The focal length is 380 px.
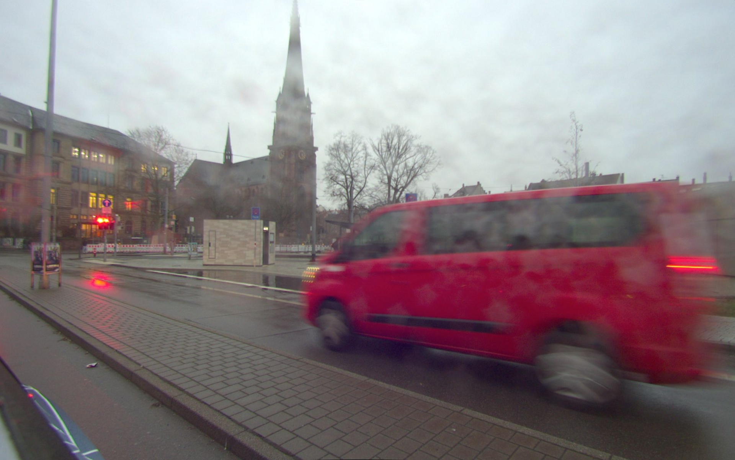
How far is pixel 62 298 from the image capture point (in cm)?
905

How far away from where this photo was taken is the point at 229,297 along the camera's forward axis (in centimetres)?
2318

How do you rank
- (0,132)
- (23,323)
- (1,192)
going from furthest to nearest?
(1,192), (0,132), (23,323)

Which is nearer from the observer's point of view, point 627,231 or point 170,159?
point 627,231

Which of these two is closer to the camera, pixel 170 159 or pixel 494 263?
pixel 494 263

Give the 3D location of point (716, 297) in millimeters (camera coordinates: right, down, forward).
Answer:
(2625, 494, 2829)

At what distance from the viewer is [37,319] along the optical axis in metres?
7.17

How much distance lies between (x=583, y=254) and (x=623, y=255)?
0.30 m

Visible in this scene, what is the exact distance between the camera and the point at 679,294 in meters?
2.94

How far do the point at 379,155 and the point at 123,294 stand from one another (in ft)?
185

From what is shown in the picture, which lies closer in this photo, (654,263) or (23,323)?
(654,263)

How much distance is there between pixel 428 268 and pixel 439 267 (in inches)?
5.3

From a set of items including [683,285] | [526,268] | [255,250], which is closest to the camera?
[683,285]

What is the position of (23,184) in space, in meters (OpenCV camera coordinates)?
(-56.03, -7.14, 63.19)

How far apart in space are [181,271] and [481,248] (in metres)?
19.7

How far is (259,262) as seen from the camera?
23.2 metres

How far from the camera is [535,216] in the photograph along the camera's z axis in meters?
3.62

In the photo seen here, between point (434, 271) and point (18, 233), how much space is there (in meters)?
78.7

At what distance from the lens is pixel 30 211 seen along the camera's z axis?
211ft

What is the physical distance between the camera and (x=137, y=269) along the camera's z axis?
70.1 ft

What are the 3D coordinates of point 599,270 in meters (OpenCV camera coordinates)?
(2.03, 0.35, 3.26)

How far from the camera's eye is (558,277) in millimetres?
3449

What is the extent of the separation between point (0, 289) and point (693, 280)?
15476 mm
